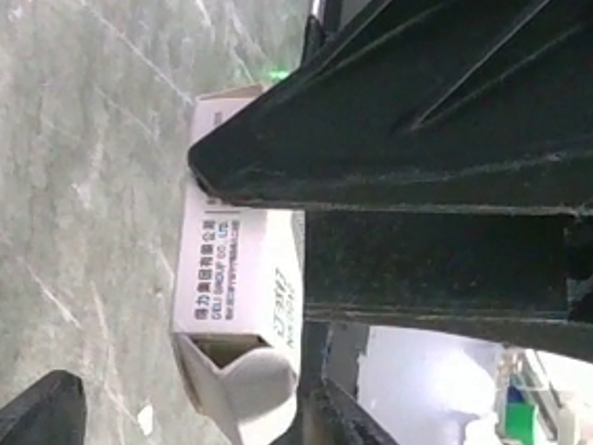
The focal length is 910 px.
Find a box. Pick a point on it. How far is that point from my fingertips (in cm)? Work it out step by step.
Where the fingertips would meet: at (190, 389), depth: about 14.9 cm
Box: at (239, 272), depth: about 15.3 cm
Ahead = object depth - fingertip depth = 15.3 - 14.9 = 0.4 cm
Right of the fingertips: about 0.8 cm
Down from the fingertips: about -1.9 cm
Straight-line distance = sqrt(ahead^2 + right^2 + down^2) = sqrt(0.4^2 + 0.8^2 + (-1.9)^2) = 2.1 cm
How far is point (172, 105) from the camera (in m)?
0.323
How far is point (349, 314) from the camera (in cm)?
18.1
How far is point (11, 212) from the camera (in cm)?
24.8
